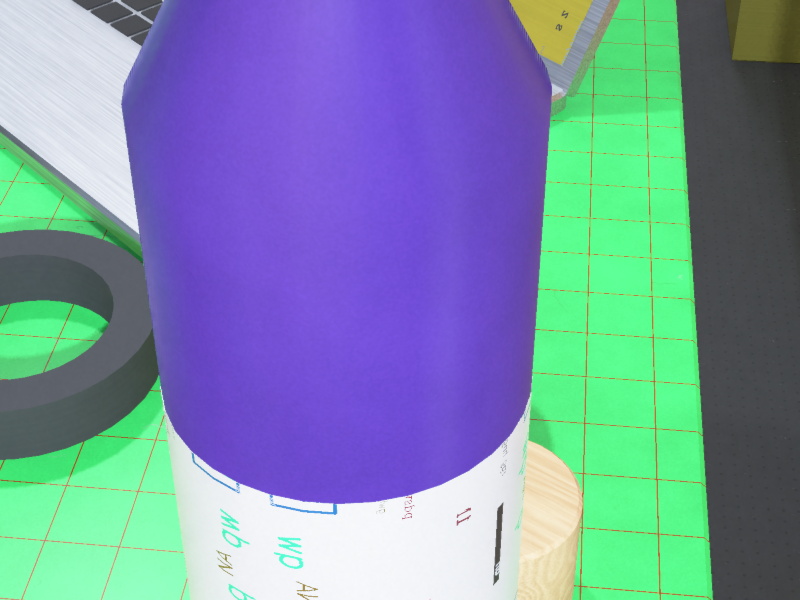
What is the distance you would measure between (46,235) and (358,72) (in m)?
0.375

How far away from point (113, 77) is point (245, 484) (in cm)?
45.2

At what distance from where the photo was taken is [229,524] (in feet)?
1.113

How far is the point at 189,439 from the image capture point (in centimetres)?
33.3

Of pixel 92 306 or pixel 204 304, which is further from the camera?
pixel 92 306

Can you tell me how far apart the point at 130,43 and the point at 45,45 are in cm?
4.3

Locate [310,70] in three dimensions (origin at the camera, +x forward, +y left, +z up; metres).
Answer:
(0.269, 0.016, 0.041)

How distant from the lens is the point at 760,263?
1.932 m

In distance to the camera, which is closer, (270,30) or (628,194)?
(270,30)

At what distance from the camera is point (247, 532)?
1.104 feet

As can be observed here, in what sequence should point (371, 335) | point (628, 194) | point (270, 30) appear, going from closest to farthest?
point (270, 30), point (371, 335), point (628, 194)

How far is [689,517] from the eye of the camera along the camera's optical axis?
1.731ft

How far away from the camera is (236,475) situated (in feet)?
1.070

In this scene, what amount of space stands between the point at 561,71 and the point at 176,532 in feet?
1.061

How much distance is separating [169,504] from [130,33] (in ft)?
1.058

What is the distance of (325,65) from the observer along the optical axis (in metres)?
0.269

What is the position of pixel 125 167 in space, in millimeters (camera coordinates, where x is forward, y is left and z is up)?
(678, 124, 60)

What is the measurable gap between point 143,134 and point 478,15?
0.068 meters

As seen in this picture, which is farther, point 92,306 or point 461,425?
point 92,306

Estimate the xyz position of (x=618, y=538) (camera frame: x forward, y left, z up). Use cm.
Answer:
(52.0, -7.6, -8.3)

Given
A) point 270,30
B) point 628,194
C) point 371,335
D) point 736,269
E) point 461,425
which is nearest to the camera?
point 270,30

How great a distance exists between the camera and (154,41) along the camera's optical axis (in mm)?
292

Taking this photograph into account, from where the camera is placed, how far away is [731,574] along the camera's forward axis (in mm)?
1530
